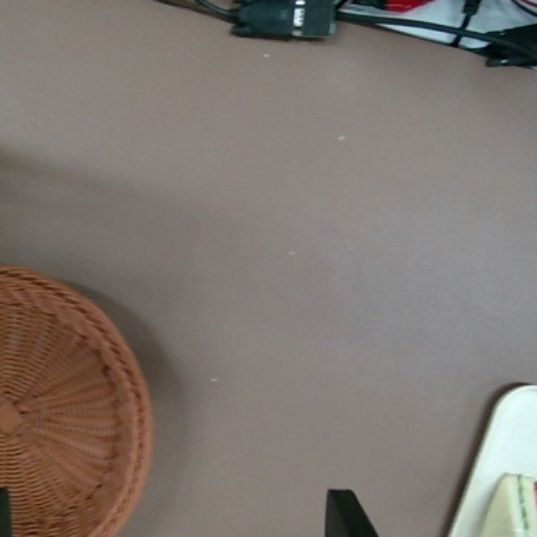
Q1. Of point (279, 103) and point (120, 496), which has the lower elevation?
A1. point (279, 103)

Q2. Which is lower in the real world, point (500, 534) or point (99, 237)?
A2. point (99, 237)

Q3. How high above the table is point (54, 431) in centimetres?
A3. 1.8 cm

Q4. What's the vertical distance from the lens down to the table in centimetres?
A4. 51.1 cm

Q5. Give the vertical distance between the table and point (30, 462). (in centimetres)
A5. 1.6 cm

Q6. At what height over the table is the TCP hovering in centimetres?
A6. 35.4 cm

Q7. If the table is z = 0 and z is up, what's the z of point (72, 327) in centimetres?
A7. 1.9 cm

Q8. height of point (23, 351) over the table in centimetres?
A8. 1.6 cm

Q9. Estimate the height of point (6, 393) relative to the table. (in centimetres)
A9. 1.6 cm

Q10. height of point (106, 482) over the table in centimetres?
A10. 1.6 cm

